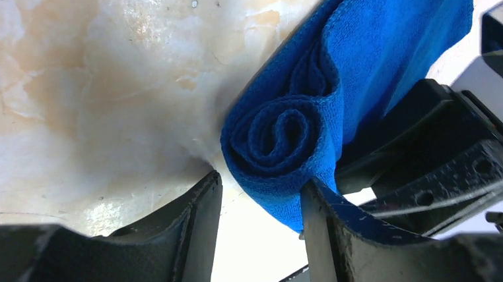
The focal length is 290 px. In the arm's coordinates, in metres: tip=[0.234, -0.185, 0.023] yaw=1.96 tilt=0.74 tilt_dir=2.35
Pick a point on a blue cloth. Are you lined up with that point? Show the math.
Blue cloth: pixel (366, 46)
Going straight down, the gripper lands at: (259, 177)
Gap right in the image ≈ 0.082 m
Gap up in the image ≈ 0.052 m
Image right, in the arm's axes = (cos(yaw), sin(yaw)) = (cos(1.96), sin(1.96)) = (-0.379, 0.925)
Image up, in the arm's axes = (-sin(yaw), cos(yaw)) = (-0.925, -0.379)
Move = gap right · image right + gap up · image up = 0.082 · (-0.379, 0.925) + 0.052 · (-0.925, -0.379) = (-0.079, 0.056) m
New position = tip + move = (0.234, -0.185) + (-0.079, 0.056) = (0.155, -0.129) m
Distance to move = √((-0.079)² + 0.056²) = 0.097 m
Lined up (within 0.02 m)? 0.097 ≥ 0.02, so no
